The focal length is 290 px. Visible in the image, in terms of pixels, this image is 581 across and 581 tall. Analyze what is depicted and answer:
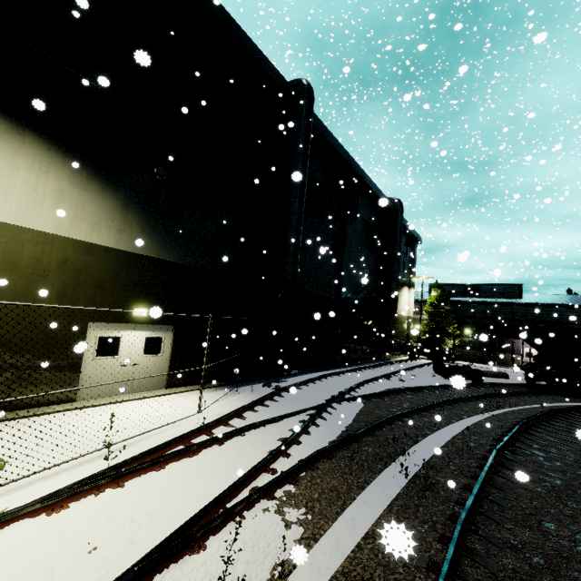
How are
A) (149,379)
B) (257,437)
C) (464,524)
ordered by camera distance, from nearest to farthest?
(464,524)
(257,437)
(149,379)

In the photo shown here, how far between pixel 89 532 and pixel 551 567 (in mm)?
6469

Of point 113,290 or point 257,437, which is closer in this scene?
point 257,437

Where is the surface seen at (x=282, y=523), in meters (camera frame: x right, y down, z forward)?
(-0.12, 3.61, 4.51)

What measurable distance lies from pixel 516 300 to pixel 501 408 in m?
29.1

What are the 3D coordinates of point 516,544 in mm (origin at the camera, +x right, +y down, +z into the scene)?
(3531, 3971, 4547)

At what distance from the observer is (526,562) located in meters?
4.20

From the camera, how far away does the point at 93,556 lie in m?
3.54

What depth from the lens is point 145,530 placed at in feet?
13.2

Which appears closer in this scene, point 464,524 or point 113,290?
point 464,524

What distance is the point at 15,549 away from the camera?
353 cm

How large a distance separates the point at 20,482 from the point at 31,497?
3.19 feet

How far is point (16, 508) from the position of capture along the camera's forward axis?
395 cm

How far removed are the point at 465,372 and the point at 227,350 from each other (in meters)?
17.7

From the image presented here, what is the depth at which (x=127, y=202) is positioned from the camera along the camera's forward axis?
33.2ft

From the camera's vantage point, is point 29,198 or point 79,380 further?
point 79,380

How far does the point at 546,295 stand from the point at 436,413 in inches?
1640

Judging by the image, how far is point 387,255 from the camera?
99.9ft

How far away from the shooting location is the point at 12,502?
4.35 m

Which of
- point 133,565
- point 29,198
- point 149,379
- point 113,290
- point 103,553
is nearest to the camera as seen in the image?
point 133,565

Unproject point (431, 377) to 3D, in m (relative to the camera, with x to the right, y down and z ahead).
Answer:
(10.49, 6.44, 21.59)

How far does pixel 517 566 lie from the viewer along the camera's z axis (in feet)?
13.4

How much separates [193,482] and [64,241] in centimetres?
785
